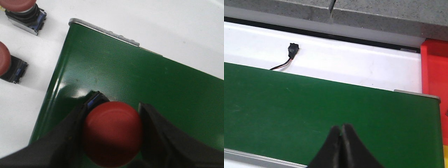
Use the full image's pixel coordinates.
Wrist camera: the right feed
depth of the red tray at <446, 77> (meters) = 0.461
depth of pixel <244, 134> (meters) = 0.307
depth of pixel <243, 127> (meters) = 0.314
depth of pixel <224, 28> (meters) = 0.540
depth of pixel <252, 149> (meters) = 0.295
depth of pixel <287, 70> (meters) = 0.463
